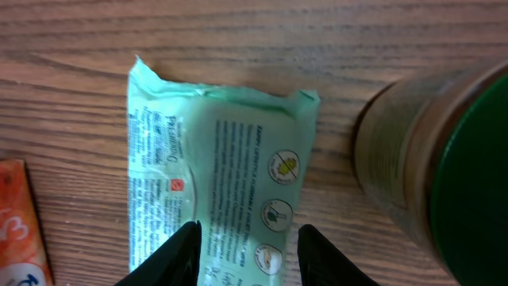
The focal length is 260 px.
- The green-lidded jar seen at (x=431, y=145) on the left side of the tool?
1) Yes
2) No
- 2
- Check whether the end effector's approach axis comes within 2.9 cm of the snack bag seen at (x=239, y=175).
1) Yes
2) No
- 1
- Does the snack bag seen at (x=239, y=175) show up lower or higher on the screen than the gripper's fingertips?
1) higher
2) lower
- 1
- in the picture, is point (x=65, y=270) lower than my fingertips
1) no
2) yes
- 2
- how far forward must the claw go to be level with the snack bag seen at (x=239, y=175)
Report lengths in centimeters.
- 1.5 cm
